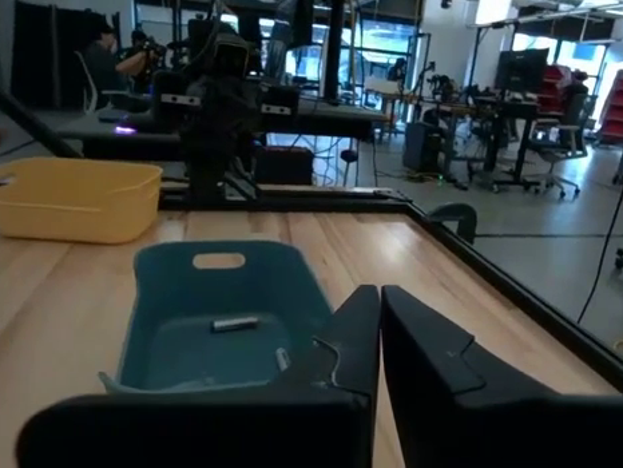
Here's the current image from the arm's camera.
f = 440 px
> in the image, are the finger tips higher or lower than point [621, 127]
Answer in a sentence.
In the image, the finger tips appear lower than point [621, 127].
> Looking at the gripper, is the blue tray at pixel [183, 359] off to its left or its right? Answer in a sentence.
The blue tray at pixel [183, 359] is positioned to the gripper's left.
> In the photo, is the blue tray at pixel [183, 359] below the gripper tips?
Yes.
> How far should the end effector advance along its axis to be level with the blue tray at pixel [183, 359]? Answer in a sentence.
Counting only the direction the gripper points, the blue tray at pixel [183, 359] is ahead of the jaw tips by 20.3 cm.
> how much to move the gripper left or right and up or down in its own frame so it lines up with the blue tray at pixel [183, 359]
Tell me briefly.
You'd move 13.7 cm to the left and 17.3 cm down.
